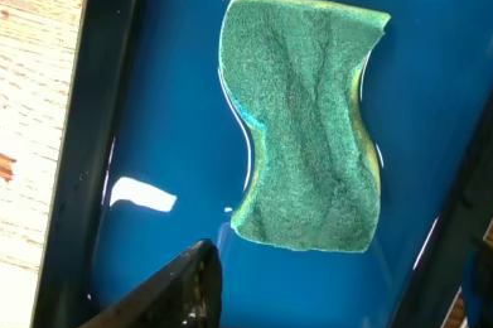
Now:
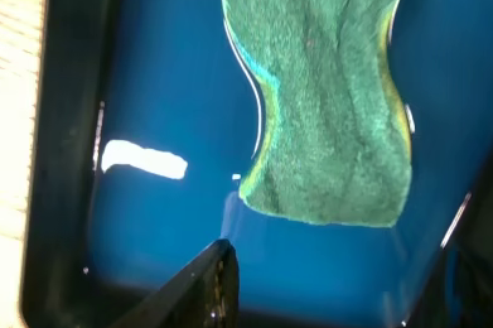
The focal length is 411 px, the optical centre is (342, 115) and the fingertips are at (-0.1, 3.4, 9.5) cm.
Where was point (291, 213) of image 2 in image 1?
[276, 241]
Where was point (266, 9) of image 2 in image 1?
[256, 70]
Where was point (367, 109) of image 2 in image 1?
[341, 150]
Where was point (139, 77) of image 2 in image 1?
[145, 124]
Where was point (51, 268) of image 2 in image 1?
[59, 294]
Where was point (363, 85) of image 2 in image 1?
[337, 131]
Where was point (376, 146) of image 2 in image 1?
[349, 182]
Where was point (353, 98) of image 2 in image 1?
[329, 141]
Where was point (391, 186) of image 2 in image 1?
[363, 216]
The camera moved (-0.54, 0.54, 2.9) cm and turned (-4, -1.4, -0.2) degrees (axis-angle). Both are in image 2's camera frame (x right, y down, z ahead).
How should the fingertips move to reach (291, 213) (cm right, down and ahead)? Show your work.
Same point in image 1: (276, 241)
Lens distortion: small
Without the rotation = (276, 241) rotated by (4, 1.4, 0.2) degrees = (287, 210)
Disparity in x = 287 - 291 = -4 px, too small to triangulate
Depth: about 17.2 cm
Right of the camera = (x - centre x) * depth / focal length = (291 - 342) * 17.2 / 411 = -2.1 cm
Down from the camera = (y - centre y) * depth / focal length = (213 - 115) * 17.2 / 411 = 4.1 cm
From the fingertips = (right, down, depth) - fingertips = (-2.1, 4.1, 17.2) - (-0.1, 3.4, 9.5) = (-2.0, 0.7, 7.7) cm
Between the fingers? no
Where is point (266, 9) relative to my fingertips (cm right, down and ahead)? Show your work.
Same point in image 1: (256, 70)
Lens distortion: small
Without the rotation = (256, 70) rotated by (4, 1.4, 0.2) degrees = (266, 41)
Disparity in y = 41 - 9 = 32 px
Pixels from centre = 41 - 115 = -74 px
Depth = (focal length * move down - pixels from centre * move ahead) / disparity = (411 * 0.54 - (-74) * 2.9) / 32 = (221.94 - (-214.6)) / 32 = 436.54 / 32 = 13.6 cm
Right of the camera = (x - centre x) * depth / focal length = (266 - 342) * 13.6 / 411 = -2.5 cm
Down from the camera = (y - centre y) * depth / focal length = (9 - 115) * 13.6 / 411 = -3.5 cm
From the fingertips = (right, down, depth) - fingertips = (-2.5, -3.5, 13.6) - (-0.1, 3.4, 9.5) = (-2.4, -6.9, 4.1) cm
Between the fingers? no
